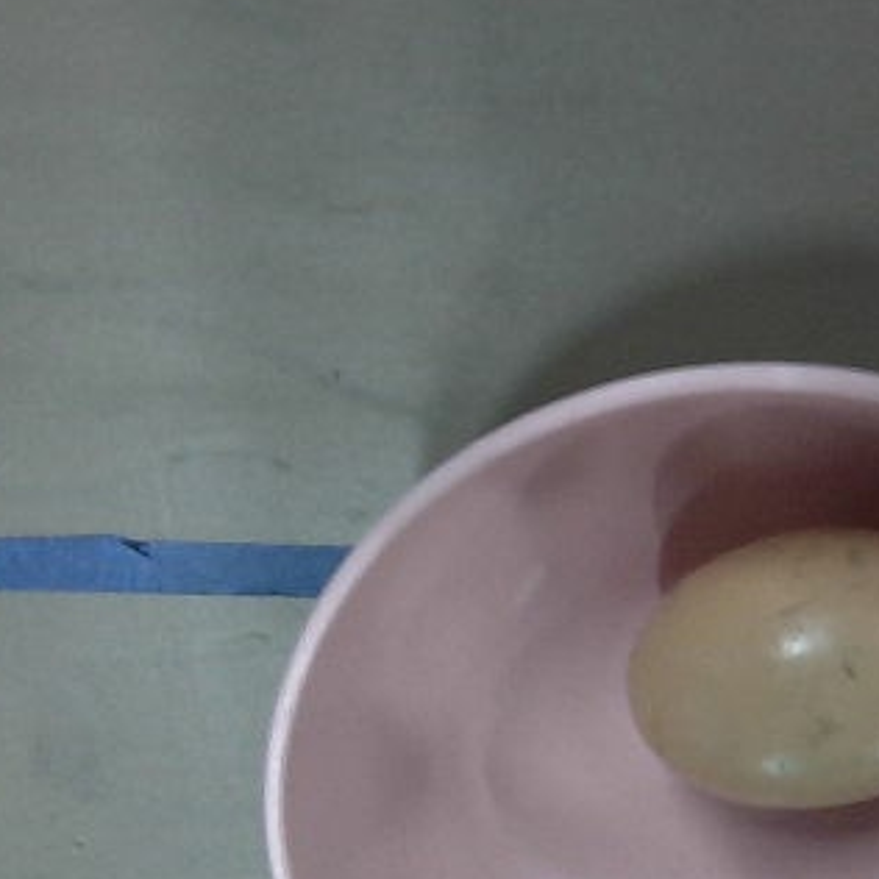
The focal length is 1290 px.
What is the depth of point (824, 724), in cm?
19.4
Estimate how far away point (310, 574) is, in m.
0.227
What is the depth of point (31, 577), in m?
0.231
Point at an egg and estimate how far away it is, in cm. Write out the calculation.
Location: (821, 663)
Edges: (819, 529), (819, 805)
Size in pixels = 805 − 529 = 276 px
Real size ≈ 4.2 cm
Depth = focal length × real size / size in pixels = 1290 × 4.2 / 276 = 19.6 cm
